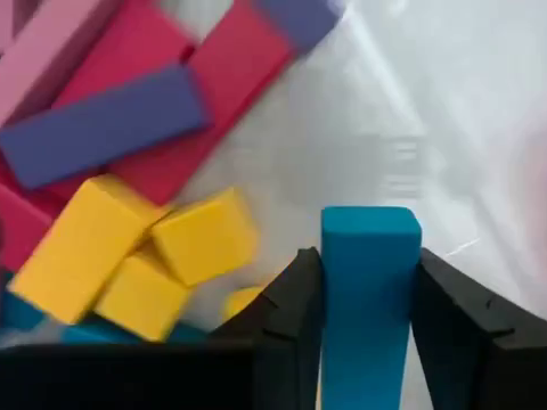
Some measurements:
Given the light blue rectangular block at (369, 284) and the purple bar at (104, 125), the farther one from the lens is the purple bar.
